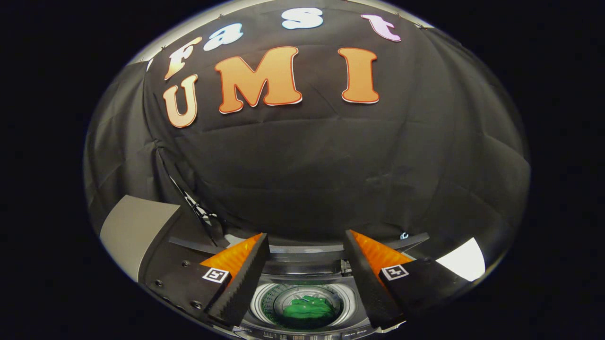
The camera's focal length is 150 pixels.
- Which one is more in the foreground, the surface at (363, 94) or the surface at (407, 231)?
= surface at (363, 94)
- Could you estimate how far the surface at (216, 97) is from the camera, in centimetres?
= 51.9
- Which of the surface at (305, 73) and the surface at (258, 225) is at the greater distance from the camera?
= surface at (258, 225)
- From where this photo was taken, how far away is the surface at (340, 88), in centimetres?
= 52.3
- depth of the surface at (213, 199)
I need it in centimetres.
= 91.3
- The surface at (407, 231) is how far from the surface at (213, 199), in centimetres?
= 149.5
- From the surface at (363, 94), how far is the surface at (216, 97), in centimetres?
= 65.6
